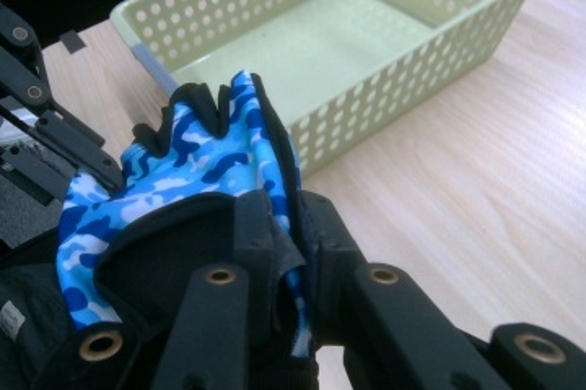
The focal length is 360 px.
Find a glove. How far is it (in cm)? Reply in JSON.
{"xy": [217, 150], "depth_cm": 10.4}
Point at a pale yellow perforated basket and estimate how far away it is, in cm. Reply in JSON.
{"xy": [352, 59], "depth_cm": 34.8}
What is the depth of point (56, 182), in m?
0.135
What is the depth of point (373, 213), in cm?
26.0
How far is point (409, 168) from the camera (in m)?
0.275
